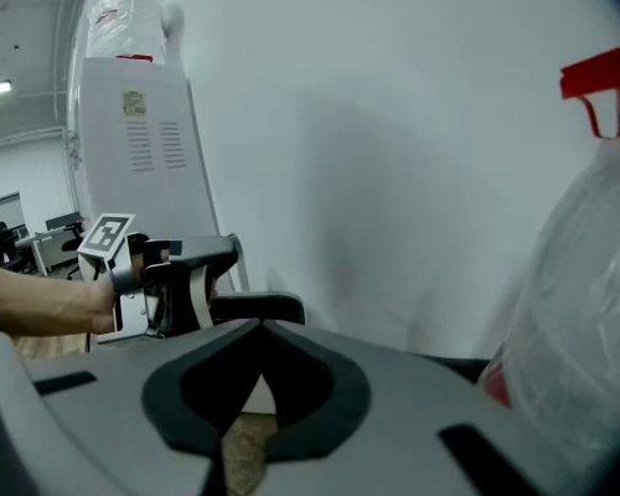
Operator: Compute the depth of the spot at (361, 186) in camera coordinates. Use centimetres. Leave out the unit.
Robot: 28.3
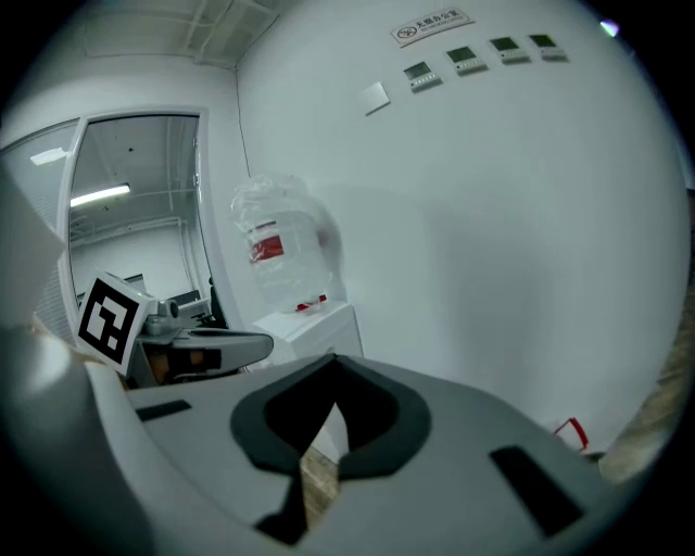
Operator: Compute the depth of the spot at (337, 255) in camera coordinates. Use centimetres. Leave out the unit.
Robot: 57.4
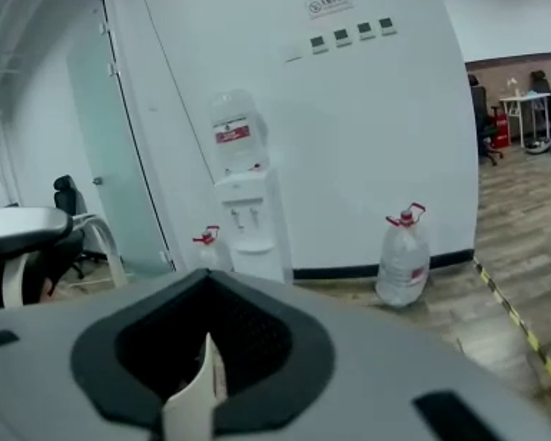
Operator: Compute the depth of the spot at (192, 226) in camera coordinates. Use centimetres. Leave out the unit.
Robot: 150.7
